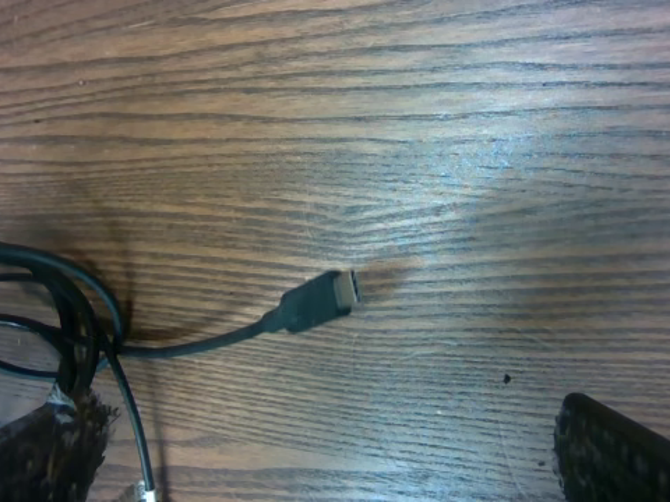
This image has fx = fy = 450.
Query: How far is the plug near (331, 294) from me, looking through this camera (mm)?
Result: ~157 mm
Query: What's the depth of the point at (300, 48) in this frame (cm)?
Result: ~15.6 cm
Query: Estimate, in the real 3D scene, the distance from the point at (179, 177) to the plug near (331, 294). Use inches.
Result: ~3.0 in
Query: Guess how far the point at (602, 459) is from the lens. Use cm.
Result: ~8.1 cm
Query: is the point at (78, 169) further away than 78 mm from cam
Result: yes
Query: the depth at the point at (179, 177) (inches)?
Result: ~6.9 in
